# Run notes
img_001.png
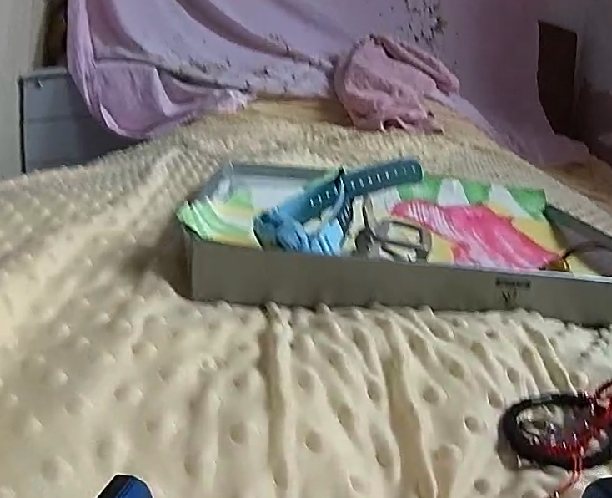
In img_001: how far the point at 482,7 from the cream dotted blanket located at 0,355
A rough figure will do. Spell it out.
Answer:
one hundred ninety-four centimetres
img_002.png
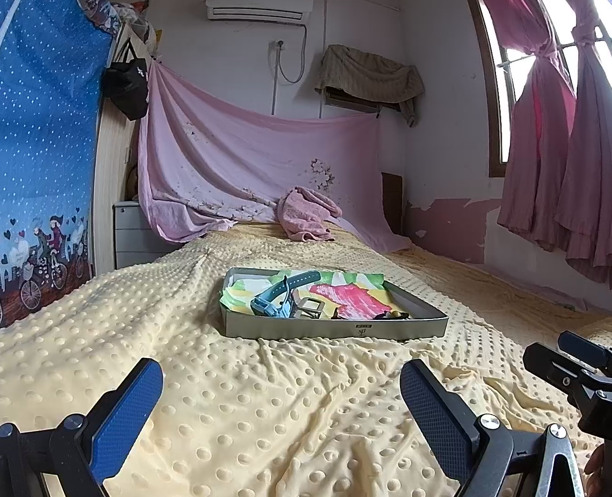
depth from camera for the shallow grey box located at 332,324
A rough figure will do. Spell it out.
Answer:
thirty-six centimetres
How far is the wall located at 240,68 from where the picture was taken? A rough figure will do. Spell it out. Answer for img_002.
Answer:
one hundred seventy-seven centimetres
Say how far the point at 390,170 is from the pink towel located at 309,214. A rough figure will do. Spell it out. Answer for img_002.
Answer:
ninety-seven centimetres
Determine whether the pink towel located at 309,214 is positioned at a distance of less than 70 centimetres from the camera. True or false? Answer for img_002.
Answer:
false
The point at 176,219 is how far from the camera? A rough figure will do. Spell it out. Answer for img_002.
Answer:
one hundred thirty-nine centimetres
